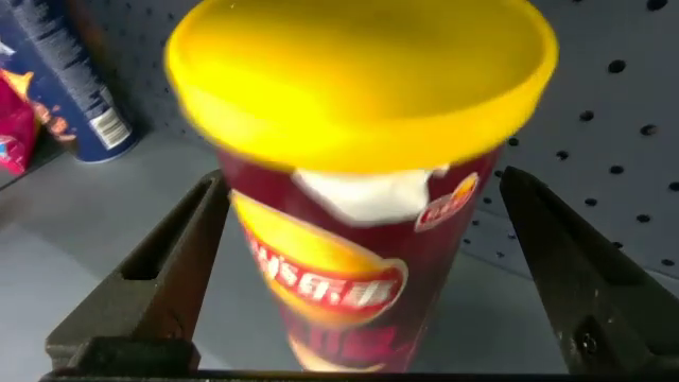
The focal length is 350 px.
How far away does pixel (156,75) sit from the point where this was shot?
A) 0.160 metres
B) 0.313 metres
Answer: B) 0.313 metres
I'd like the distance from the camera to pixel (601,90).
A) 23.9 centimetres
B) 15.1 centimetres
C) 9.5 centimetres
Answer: B) 15.1 centimetres
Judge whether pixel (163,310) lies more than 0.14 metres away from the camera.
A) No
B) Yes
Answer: A) No
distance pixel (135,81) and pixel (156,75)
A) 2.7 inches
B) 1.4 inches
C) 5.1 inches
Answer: B) 1.4 inches
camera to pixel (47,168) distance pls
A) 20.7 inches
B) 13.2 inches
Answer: B) 13.2 inches
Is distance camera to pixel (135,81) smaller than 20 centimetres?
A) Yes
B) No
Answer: B) No
